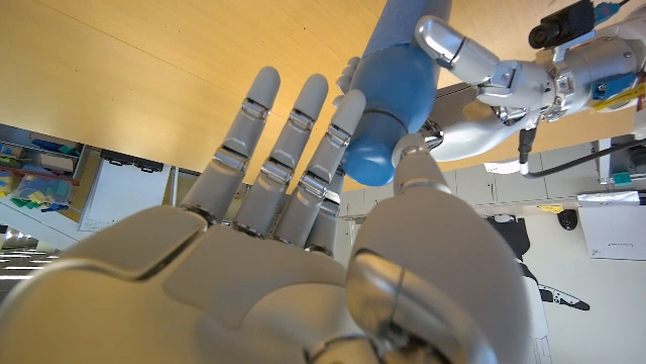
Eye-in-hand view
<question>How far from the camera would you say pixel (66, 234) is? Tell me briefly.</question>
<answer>Approximately 513.0 centimeters.</answer>
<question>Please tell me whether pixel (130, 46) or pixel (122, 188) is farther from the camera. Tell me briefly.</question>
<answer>Probably pixel (122, 188).</answer>
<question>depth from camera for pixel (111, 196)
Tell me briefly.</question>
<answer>507.7 centimeters or so.</answer>
